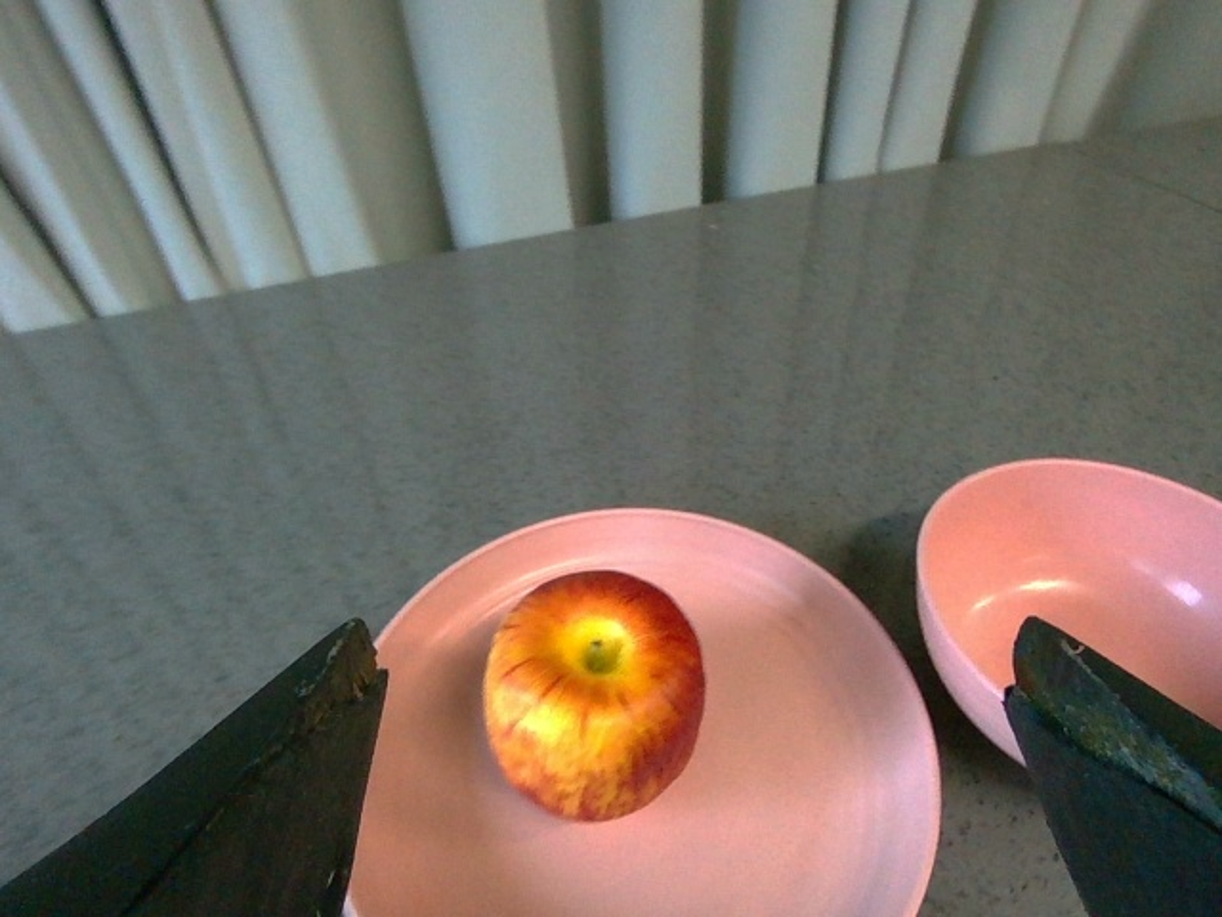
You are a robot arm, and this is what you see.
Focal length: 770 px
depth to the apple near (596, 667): 22.1 cm
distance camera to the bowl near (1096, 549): 30.1 cm
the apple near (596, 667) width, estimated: 6.4 cm
